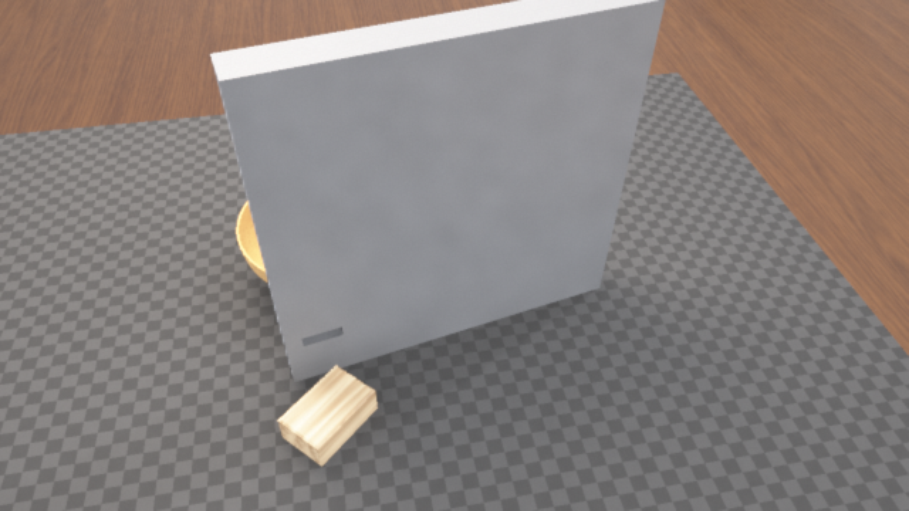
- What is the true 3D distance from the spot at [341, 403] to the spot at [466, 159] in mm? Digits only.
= 146
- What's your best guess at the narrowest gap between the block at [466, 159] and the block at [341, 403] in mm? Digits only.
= 10
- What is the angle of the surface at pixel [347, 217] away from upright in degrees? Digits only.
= 0
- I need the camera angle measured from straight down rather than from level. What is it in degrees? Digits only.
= 46
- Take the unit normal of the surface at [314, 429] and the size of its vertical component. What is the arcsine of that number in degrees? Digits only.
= 90
